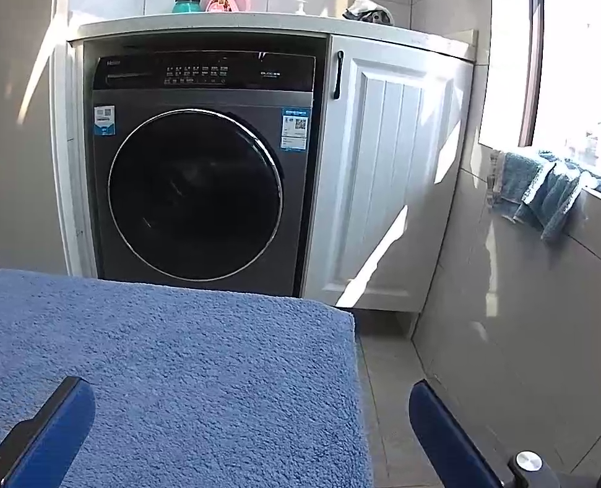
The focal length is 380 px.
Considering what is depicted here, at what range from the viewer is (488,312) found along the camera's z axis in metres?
0.807

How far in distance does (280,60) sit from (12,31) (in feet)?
2.417

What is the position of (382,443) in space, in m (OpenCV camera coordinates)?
(0.214, 0.482, 0.832)

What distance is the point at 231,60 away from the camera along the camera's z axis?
0.854 metres

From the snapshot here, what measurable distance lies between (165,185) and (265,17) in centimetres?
51.1

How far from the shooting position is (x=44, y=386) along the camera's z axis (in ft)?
0.976

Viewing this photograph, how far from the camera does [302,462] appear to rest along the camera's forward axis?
27.6 cm

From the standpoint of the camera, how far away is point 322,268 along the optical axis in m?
1.118

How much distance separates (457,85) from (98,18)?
1089 mm

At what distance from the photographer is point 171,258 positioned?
1030 millimetres

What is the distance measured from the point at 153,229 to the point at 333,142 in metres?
0.537

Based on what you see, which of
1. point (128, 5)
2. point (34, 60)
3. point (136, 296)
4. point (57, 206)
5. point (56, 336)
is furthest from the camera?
point (128, 5)

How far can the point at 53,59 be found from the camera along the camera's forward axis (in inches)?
29.40

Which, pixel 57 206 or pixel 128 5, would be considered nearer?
pixel 57 206

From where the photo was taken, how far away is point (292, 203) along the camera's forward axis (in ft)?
3.258

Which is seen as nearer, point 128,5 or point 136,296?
point 136,296

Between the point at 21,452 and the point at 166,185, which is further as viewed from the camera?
the point at 166,185

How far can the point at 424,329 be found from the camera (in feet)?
3.800

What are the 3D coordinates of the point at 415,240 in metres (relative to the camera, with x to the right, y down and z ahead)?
(0.338, -0.014, 1.090)

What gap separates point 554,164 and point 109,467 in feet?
2.634

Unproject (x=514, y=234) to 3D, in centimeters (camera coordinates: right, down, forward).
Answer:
(46.3, -2.9, 73.3)

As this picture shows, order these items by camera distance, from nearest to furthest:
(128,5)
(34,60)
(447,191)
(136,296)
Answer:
(136,296)
(34,60)
(447,191)
(128,5)

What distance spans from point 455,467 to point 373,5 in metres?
1.457
